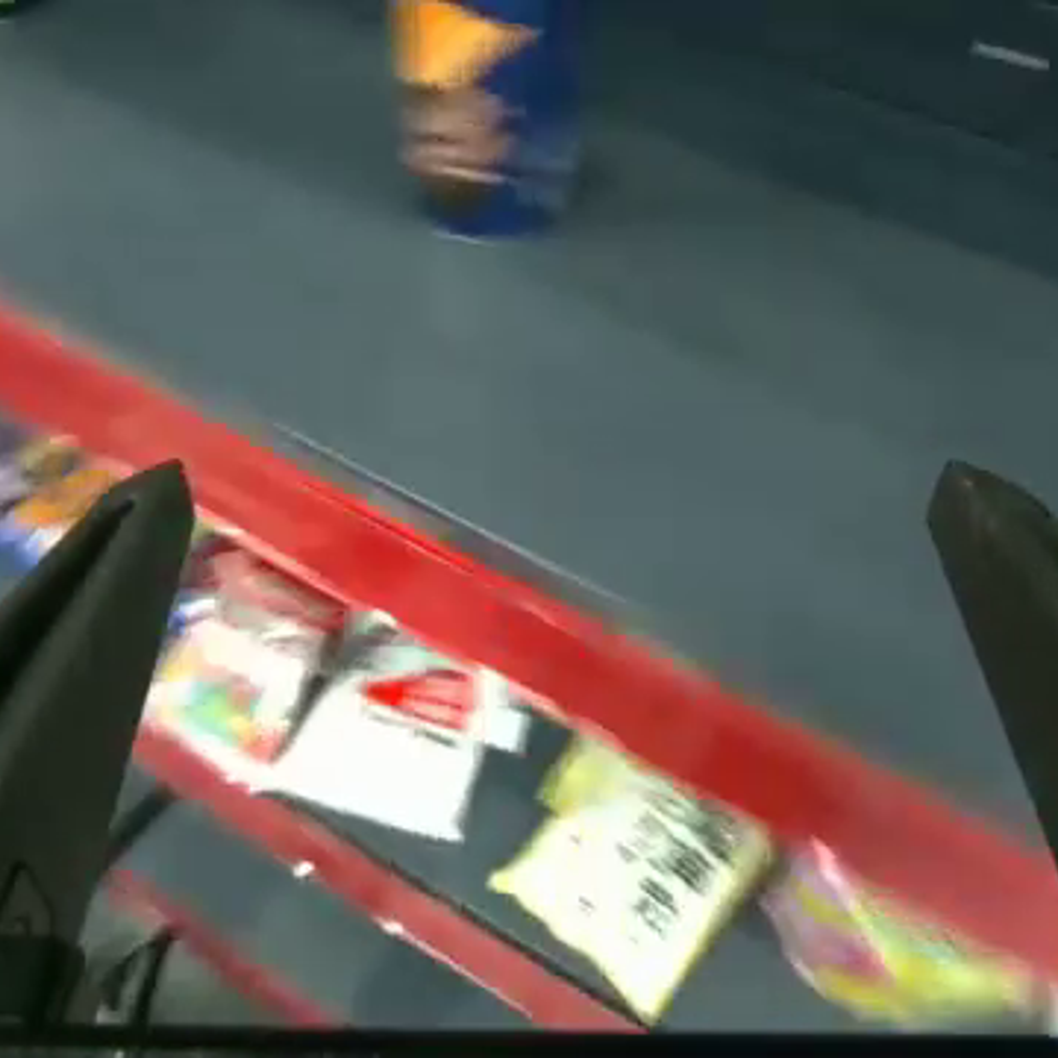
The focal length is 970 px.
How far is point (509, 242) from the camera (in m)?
0.444
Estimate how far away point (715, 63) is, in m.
0.490
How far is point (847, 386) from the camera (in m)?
0.399
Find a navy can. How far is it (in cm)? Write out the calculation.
Position in the image: (486, 119)
Edges: (403, 121), (577, 117)
Size in pixels = √((577 − 403)² + (121 − 117)²) = 174 px
Actual size ≈ 7.4 cm
Depth = focal length × actual size / size in pixels = 970 × 7.4 / 174 = 41.3 cm
